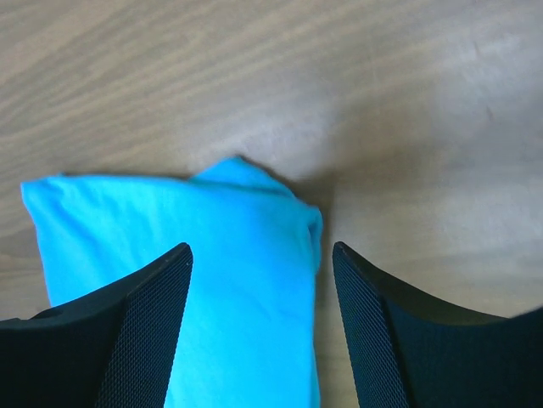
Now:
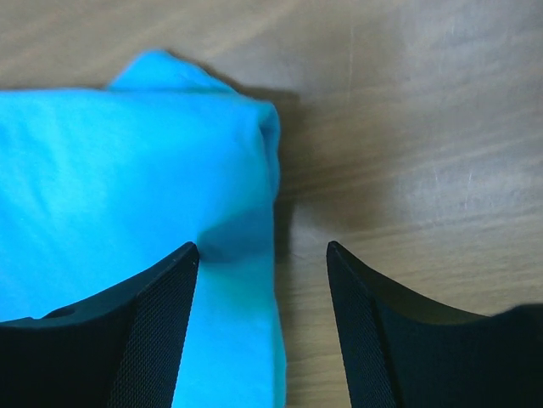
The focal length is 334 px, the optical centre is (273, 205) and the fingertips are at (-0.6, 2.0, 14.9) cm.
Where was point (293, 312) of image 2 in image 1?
[328, 357]
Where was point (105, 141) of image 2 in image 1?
[190, 218]
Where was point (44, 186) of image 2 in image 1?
[141, 246]
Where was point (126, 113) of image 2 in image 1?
[205, 200]
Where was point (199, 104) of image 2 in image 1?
[260, 199]
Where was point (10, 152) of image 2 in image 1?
[119, 220]
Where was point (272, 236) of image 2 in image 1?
[313, 299]
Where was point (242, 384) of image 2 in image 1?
out of view
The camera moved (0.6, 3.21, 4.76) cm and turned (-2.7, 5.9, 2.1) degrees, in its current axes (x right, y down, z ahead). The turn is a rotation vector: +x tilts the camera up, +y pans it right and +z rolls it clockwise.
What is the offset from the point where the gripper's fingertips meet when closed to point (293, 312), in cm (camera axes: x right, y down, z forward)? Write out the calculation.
In image 1: (328, 357)
Lens distortion: small
With the camera's turn undone = (328, 357) rotated by (2.7, -5.9, -2.1) degrees = (297, 335)
Shift in y = 335 − 312 = 23 px
Pixels from centre = 335 − 205 = 130 px
Depth = (focal length × move down − pixels from centre × move ahead) / shift = (334 × 3.21 − 130 × 4.76) / 23 = (1072.14 − 618.8) / 23 = 453.34 / 23 = 19.7 cm
Right of the camera = (x − centre x) × depth / focal length = (293 − 273) × 19.7 / 334 = 1.2 cm
Down from the camera = (y − centre y) × depth / focal length = (312 − 205) × 19.7 / 334 = 6.3 cm
From the fingertips = (right, down, depth) − fingertips = (1.2, 6.3, 19.7) − (-0.6, 2.0, 14.9) = (1.8, 4.3, 4.8) cm
If I closed now, would that point be between the fingertips? no
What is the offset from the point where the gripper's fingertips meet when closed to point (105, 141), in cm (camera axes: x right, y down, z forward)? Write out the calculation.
In image 1: (190, 218)
Lens distortion: small
With the camera's turn undone = (190, 218) rotated by (2.7, -5.9, -2.1) degrees = (153, 206)
Shift in y = 206 − 141 = 65 px
Pixels from centre = 206 − 205 = 1 px
Depth = (focal length × move down − pixels from centre × move ahead) / shift = (334 × 3.21 − 1 × 4.76) / 65 = (1072.14 − 4.76) / 65 = 1067.38 / 65 = 16.4 cm
Right of the camera = (x − centre x) × depth / focal length = (105 − 273) × 16.4 / 334 = -8.2 cm
Down from the camera = (y − centre y) × depth / focal length = (141 − 205) × 16.4 / 334 = -3.1 cm
From the fingertips = (right, down, depth) − fingertips = (-8.2, -3.1, 16.4) − (-0.6, 2.0, 14.9) = (-7.6, -5.1, 1.5) cm
If I closed now, would that point be between the fingertips? no
